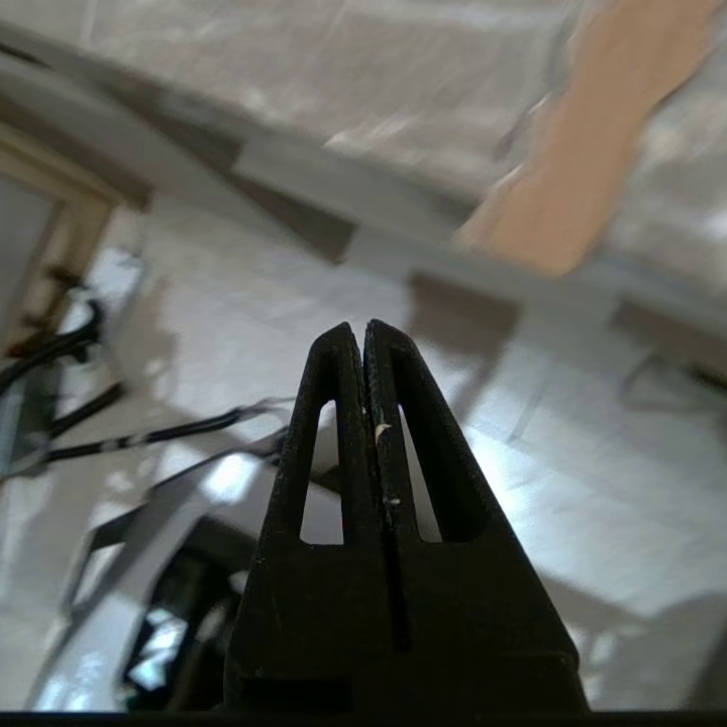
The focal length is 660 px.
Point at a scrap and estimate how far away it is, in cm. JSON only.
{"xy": [597, 142], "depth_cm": 16.1}
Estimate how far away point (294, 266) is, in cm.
112.5
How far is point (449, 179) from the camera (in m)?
0.172
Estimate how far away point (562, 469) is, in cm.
96.9
